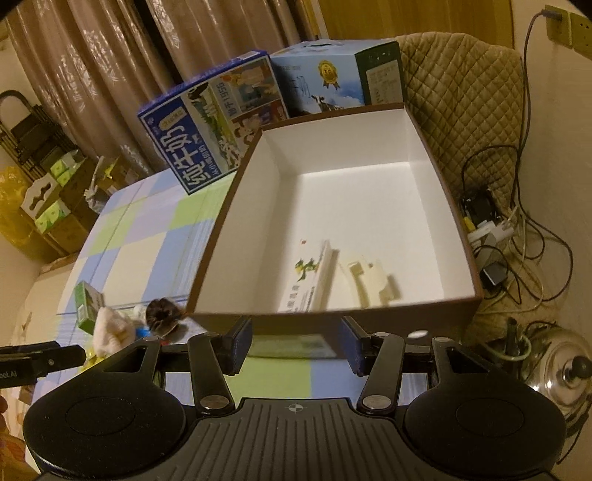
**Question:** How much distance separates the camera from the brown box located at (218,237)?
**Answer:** 30.3 centimetres or so.

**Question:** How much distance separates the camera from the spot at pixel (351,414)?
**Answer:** 5.4 centimetres or so.

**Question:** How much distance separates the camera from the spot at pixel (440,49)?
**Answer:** 42.6 centimetres or so.

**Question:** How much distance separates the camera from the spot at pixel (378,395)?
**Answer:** 6.1 centimetres or so.

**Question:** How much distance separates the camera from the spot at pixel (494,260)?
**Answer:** 56.0 centimetres or so.

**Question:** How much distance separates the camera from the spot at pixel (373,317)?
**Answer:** 19.5 centimetres or so.

